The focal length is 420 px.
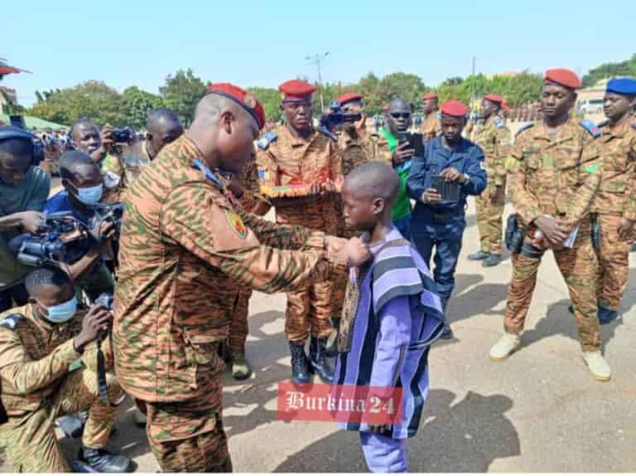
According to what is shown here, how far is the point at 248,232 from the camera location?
154cm

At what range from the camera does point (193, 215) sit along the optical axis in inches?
56.4

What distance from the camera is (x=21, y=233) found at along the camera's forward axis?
2902 millimetres

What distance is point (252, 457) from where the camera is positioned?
2.64 metres

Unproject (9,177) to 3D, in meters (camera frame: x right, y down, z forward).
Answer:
(-2.20, -0.43, 2.97)

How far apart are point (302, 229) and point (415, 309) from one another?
2.15 ft

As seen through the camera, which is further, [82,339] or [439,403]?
[439,403]

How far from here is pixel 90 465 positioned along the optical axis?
2.57 meters

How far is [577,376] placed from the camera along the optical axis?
10.9ft

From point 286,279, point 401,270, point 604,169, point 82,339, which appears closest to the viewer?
point 286,279

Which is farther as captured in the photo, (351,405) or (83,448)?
(83,448)

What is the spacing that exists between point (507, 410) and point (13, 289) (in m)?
3.76

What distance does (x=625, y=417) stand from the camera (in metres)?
2.82

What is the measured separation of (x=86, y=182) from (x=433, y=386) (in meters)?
2.99

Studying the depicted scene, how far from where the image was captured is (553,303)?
15.2 feet

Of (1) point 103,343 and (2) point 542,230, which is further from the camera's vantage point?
(2) point 542,230

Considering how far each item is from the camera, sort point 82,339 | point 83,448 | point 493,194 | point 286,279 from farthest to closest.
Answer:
point 493,194 > point 83,448 > point 82,339 > point 286,279

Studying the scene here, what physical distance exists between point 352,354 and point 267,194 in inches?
74.9

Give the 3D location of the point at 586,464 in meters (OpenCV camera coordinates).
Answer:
(1.59, 1.34, 2.46)

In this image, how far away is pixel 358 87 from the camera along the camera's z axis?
61.6m

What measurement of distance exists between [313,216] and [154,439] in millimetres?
2242

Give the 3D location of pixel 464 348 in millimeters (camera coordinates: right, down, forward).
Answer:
(1355, 1025, 3848)

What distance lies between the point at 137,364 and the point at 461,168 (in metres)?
3.18
